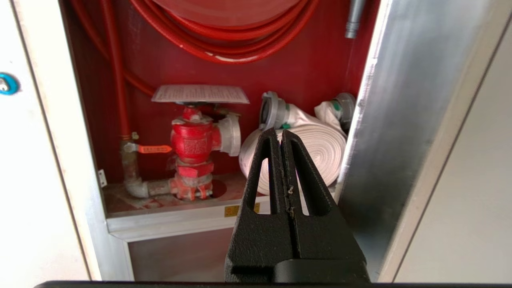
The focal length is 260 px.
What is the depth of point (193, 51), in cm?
56.3
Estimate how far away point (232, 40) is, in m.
0.573
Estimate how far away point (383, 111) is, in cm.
61.8
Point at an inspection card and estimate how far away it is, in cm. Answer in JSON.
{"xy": [200, 94], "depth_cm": 58.3}
